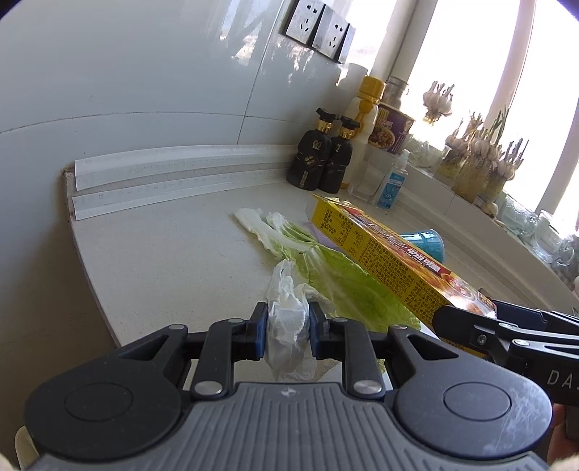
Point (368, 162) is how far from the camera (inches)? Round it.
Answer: roughly 20 in
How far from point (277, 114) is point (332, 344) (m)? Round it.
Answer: roughly 0.38 m
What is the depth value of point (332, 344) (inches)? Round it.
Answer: roughly 4 in
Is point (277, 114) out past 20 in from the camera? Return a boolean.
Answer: false
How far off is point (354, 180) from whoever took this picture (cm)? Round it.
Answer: roughly 52 cm
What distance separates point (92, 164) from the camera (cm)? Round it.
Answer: roughly 20 cm
